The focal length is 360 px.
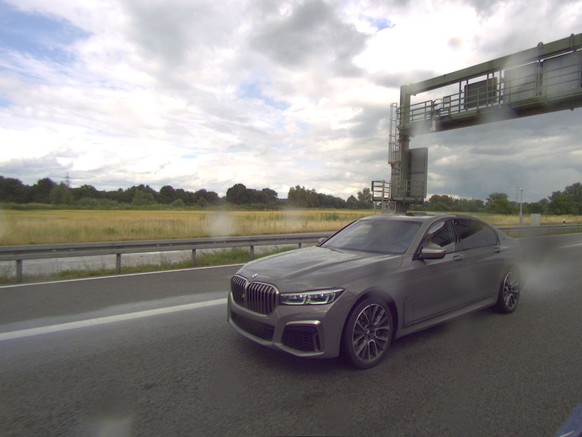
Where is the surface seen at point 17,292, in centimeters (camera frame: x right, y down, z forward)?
(-496, 128, 685)

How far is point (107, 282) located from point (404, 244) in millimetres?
6191

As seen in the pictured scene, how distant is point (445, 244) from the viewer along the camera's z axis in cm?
489

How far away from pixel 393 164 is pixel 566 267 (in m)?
13.4

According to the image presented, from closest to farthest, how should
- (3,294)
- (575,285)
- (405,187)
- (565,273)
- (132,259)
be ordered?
(3,294)
(575,285)
(565,273)
(132,259)
(405,187)

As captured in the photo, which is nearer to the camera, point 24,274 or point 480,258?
point 480,258

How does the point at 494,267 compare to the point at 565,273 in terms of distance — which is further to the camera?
the point at 565,273

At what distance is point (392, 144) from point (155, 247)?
16.2m

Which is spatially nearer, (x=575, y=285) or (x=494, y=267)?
(x=494, y=267)

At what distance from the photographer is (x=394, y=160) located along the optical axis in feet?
70.9

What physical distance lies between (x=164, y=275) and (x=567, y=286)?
8.70m

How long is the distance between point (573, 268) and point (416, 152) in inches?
554

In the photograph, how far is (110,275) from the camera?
28.1 ft

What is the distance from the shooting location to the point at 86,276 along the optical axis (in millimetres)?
8501

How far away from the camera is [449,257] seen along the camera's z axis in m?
4.34

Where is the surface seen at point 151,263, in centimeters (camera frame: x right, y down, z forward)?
(-421, 132, 1122)

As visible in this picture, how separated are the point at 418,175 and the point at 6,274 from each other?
794 inches

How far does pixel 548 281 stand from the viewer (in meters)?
7.70

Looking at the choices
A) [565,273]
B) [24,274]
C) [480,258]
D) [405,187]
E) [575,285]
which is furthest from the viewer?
[405,187]

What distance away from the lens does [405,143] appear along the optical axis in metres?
22.2

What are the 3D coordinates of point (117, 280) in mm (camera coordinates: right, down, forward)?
(-3691, 1263, 7937)

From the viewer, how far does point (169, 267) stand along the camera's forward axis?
10367mm

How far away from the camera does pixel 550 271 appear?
359 inches
